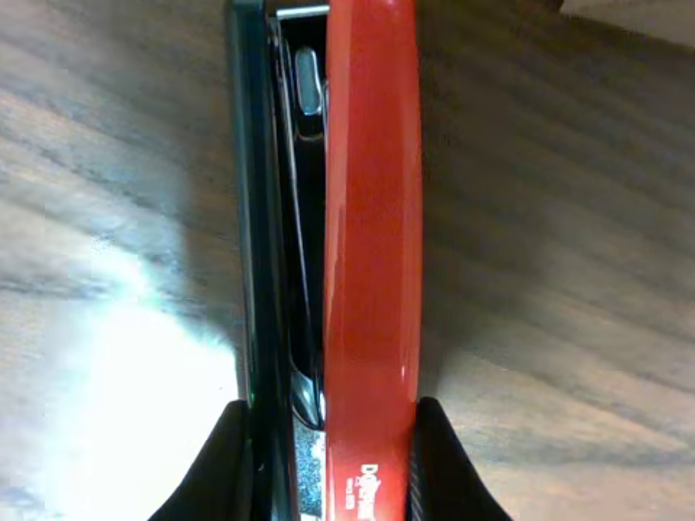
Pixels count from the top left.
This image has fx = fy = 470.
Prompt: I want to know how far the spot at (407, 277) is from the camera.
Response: It's roughly 6.8 cm from the lens.

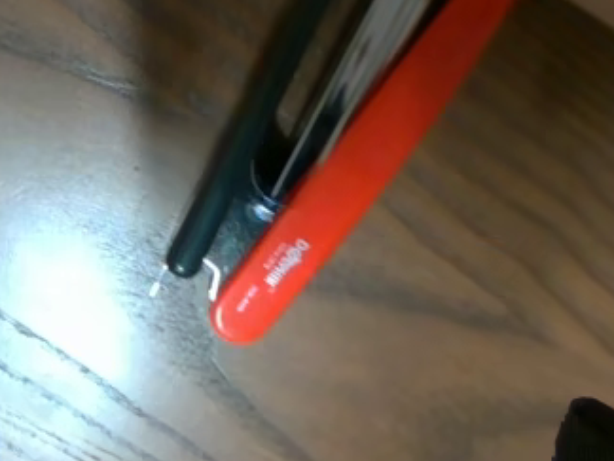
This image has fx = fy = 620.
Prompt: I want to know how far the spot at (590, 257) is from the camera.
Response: It's roughly 16.8 cm from the lens.

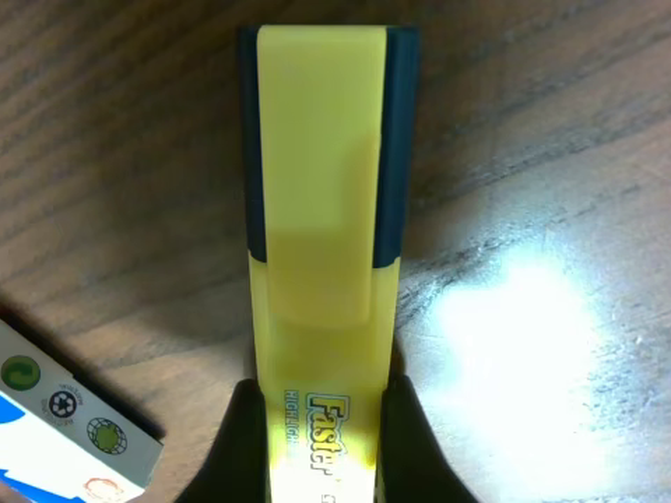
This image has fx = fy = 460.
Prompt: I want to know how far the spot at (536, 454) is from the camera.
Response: It's roughly 10.5 cm from the lens.

